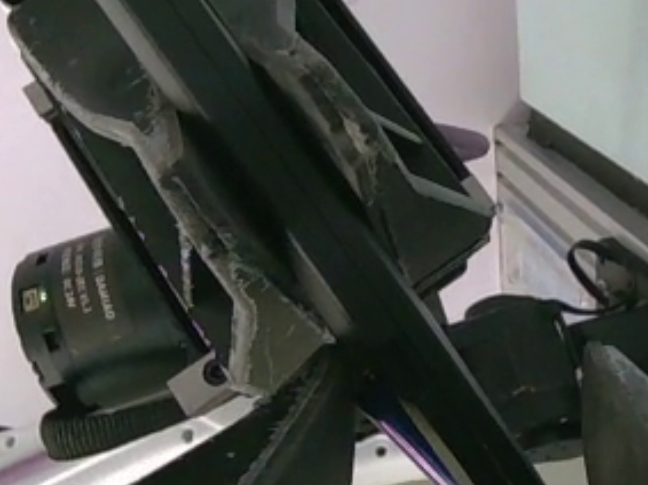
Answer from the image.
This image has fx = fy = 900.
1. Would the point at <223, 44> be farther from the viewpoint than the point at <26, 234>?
no
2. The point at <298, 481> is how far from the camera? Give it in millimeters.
98 mm
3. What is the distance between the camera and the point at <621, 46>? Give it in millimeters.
527 mm
